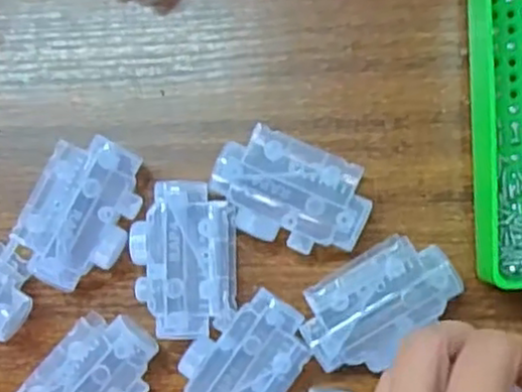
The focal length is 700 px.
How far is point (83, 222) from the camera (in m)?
0.306
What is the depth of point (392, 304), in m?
0.297
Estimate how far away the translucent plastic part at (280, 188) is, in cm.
31.3
